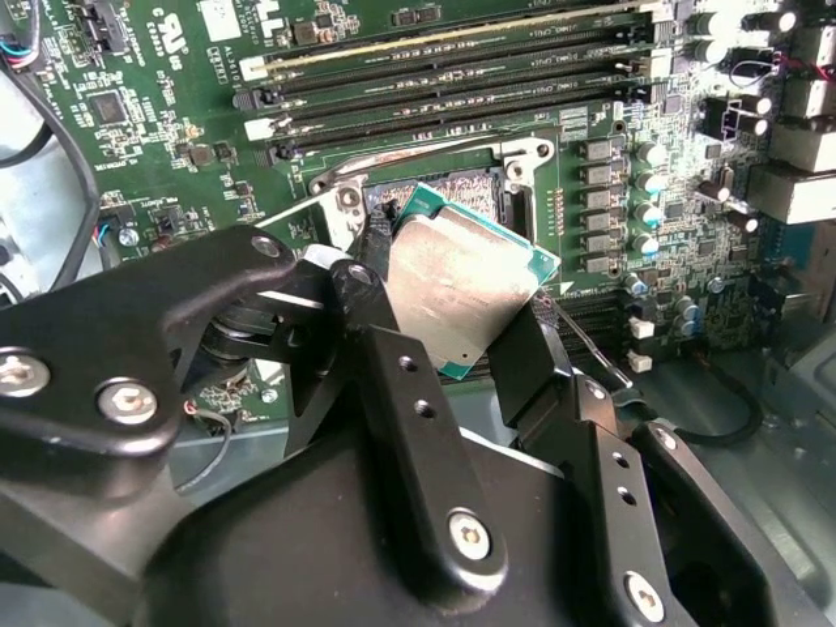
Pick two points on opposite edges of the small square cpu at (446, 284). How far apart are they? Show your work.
Real size ≈ 4.0 cm
Endpoints: (389, 252), (509, 320)
Apparent size = sqrt((509 - 389)^2 + (320 - 252)^2) = 138 px
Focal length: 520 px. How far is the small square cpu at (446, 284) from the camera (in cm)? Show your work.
Depth = focal length * real size / apparent size = 520 * 4.0 / 138 = 15.1 cm
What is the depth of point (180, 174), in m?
0.213
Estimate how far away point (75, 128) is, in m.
0.203
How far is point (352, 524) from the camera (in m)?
0.066
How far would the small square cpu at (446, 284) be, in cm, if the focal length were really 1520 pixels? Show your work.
Depth = focal length * real size / apparent size = 1520 * 4.0 / 138 = 44.1 cm
